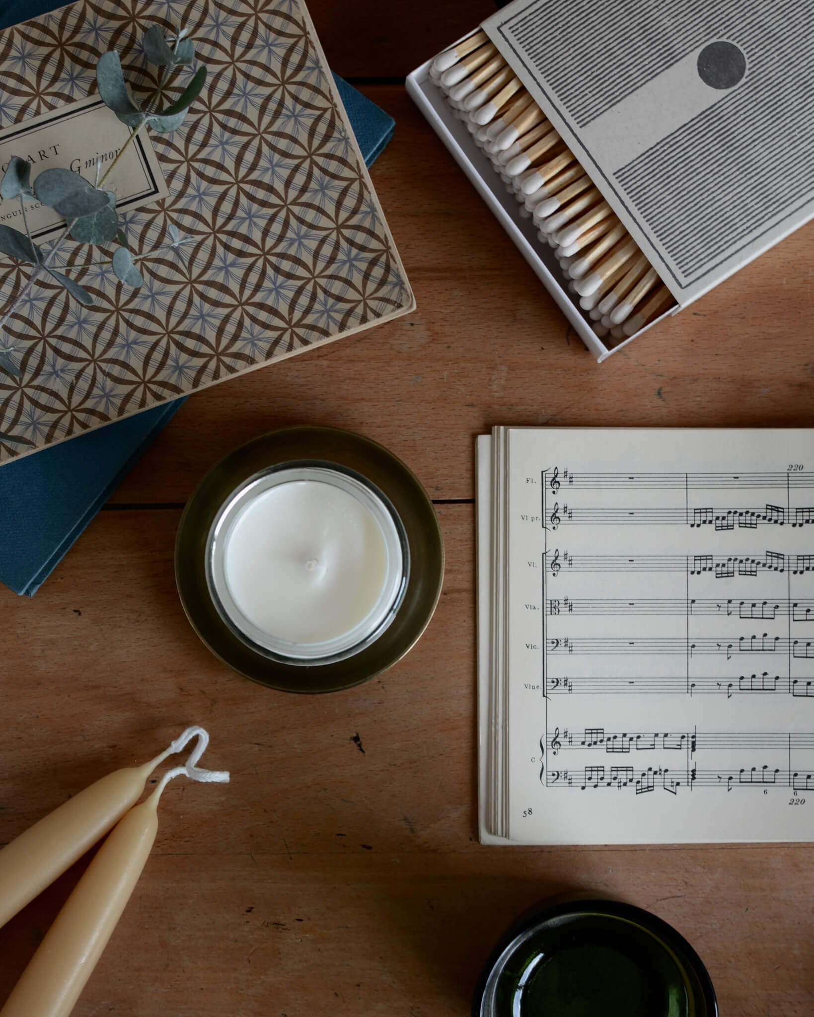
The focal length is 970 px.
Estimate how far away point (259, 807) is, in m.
0.34
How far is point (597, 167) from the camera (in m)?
0.30
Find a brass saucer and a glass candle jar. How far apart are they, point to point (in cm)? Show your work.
Brass saucer: pixel (322, 453), depth ≈ 32.8 cm
Glass candle jar: pixel (306, 561), depth ≈ 30.9 cm
Gap across the image ≈ 3.6 cm
Depth gap = 32.8 - 30.9 = 1.9 cm
Total distance = √(gap across the image² + depth gap²) = √(3.6² + 1.9²) = 4.1 cm
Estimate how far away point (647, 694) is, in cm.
33.8
